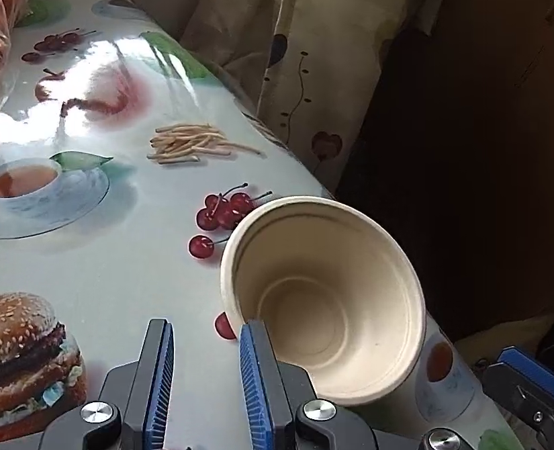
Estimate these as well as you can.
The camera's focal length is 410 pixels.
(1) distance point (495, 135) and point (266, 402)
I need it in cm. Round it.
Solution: 88 cm
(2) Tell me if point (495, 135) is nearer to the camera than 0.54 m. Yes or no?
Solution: No
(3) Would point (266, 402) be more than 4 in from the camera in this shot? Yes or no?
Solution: No
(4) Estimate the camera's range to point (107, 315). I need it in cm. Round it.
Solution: 21 cm
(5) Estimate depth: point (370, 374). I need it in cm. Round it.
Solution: 23 cm
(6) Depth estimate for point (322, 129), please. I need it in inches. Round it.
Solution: 21 in
